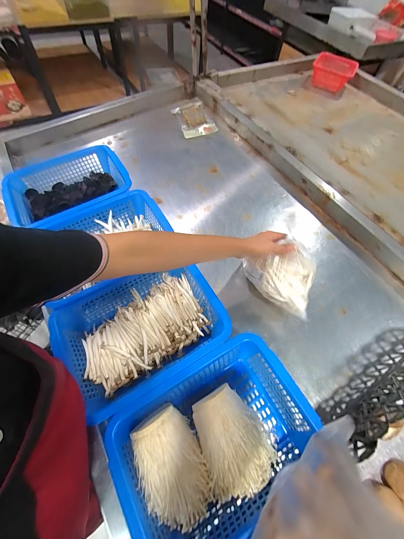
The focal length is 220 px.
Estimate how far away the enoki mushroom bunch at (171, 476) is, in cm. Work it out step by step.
Endpoints: (152, 414), (191, 530)
Real size ~ 18.8 cm
Apparent size = sqrt((191 - 152)**2 + (530 - 414)**2) = 122 px
Distance = focal length * real size / apparent size = 220 * 18.8 / 122 = 33.9 cm
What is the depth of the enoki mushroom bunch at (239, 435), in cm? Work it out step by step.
Endpoints: (220, 385), (251, 497)
Real size ~ 18.9 cm
Apparent size = sqrt((251 - 220)**2 + (497 - 385)**2) = 116 px
Distance = focal length * real size / apparent size = 220 * 18.9 / 116 = 35.8 cm
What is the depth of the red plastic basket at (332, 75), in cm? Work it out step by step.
Endpoints: (312, 63), (353, 77)
Real size ~ 20.7 cm
Apparent size = sqrt((353 - 312)**2 + (77 - 63)**2) = 43 px
Distance = focal length * real size / apparent size = 220 * 20.7 / 43 = 105.9 cm
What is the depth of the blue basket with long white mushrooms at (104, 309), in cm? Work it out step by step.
Endpoints: (68, 370), (206, 280)
Real size ~ 32.9 cm
Apparent size = sqrt((206 - 68)**2 + (370 - 280)**2) = 165 px
Distance = focal length * real size / apparent size = 220 * 32.9 / 165 = 43.9 cm
